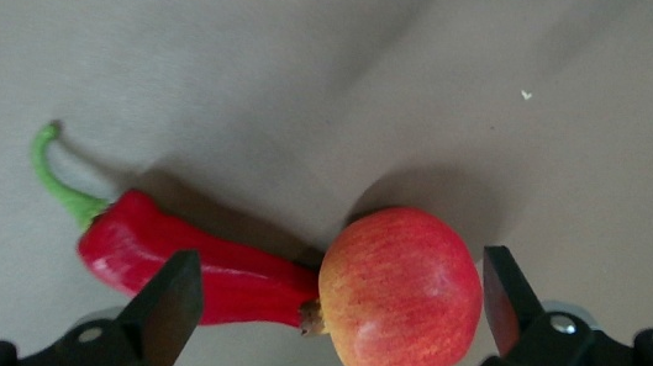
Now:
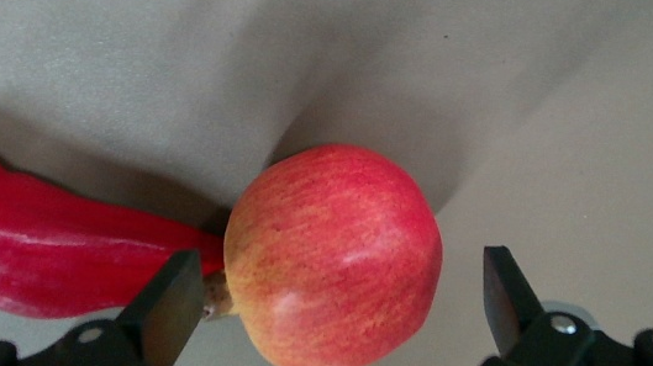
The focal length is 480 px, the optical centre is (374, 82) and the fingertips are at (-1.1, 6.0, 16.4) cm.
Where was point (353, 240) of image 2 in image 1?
[418, 290]
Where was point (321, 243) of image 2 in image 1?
[395, 291]
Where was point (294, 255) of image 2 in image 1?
[375, 299]
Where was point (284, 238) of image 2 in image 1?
[368, 285]
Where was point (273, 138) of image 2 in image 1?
[355, 196]
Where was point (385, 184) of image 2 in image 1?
[441, 247]
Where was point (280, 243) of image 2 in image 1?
[365, 289]
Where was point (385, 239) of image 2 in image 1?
[441, 291]
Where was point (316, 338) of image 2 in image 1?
[388, 359]
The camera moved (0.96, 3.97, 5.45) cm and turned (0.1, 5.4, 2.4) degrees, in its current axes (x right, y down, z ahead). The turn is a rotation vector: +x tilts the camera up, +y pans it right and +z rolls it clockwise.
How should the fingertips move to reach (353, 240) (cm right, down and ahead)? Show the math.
In image 1: (418, 290)
Lens distortion: small
Corrected for the turn = (418, 290) rotated by (-0.1, -5.4, -2.4) degrees = (381, 289)
Disparity in y = 289 − 240 = 49 px
Pixels from centre = 289 − 82 = 207 px
Depth = (focal length × move down − pixels from centre × move ahead) / disparity = (480 × 3.97 − 207 × 5.45) / 49 = (1905.6 − 1128.15) / 49 = 777.45 / 49 = 15.9 cm
Right of the camera = (x − centre x) × depth / focal length = (353 − 374) × 15.9 / 480 = -0.7 cm
Down from the camera = (y − centre y) × depth / focal length = (240 − 82) × 15.9 / 480 = 5.2 cm
Offset = (right, down, depth) − fingertips = (-0.7, 5.2, 15.9) − (-1.1, 6.0, 16.4) = (0.4, -0.8, -0.5) cm
Is that point where the fingertips would close? yes
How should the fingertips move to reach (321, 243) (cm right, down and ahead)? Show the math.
In image 1: (395, 291)
Lens distortion: small
Corrected for the turn = (395, 291) rotated by (-0.1, -5.4, -2.4) degrees = (358, 292)
Disparity in y = 292 − 243 = 49 px
Pixels from centre = 292 − 82 = 210 px
Depth = (focal length × move down − pixels from centre × move ahead) / disparity = (480 × 3.97 − 210 × 5.45) / 49 = (1905.6 − 1144.5) / 49 = 761.1 / 49 = 15.5 cm
Right of the camera = (x − centre x) × depth / focal length = (321 − 374) × 15.5 / 480 = -1.7 cm
Down from the camera = (y − centre y) × depth / focal length = (243 − 82) × 15.5 / 480 = 5.2 cm
Offset = (right, down, depth) − fingertips = (-1.7, 5.2, 15.5) − (-1.1, 6.0, 16.4) = (-0.6, -0.8, -0.9) cm
Is that point where the fingertips would close? yes
